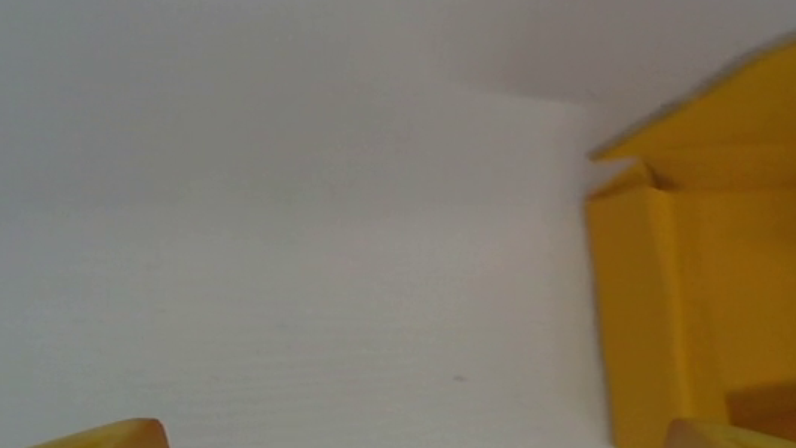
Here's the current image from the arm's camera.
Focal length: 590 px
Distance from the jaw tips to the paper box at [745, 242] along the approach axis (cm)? Still 15.7 cm.
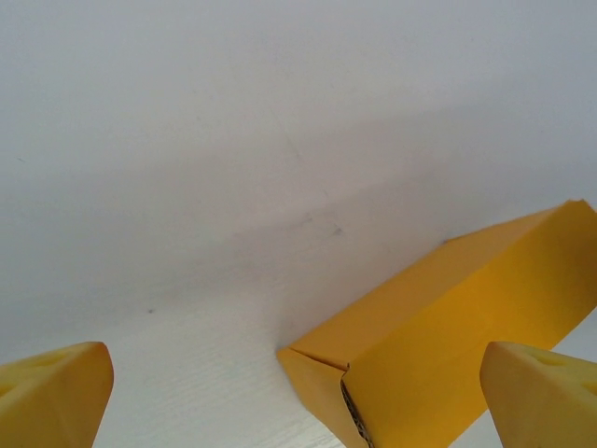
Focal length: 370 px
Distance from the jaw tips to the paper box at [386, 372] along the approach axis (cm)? Still 2.1 cm.
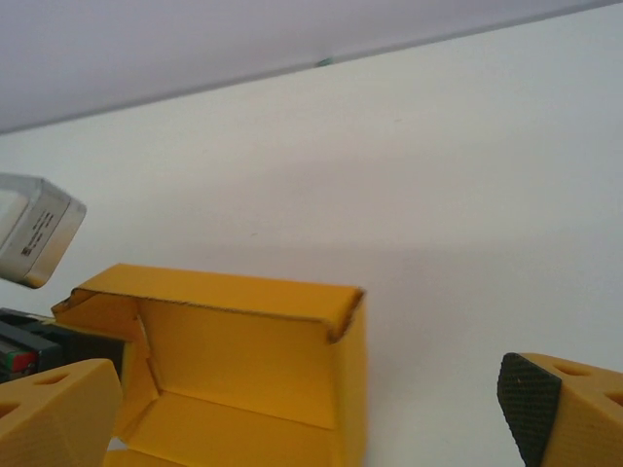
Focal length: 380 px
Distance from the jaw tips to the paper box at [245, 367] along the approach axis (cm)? Still 8.9 cm.
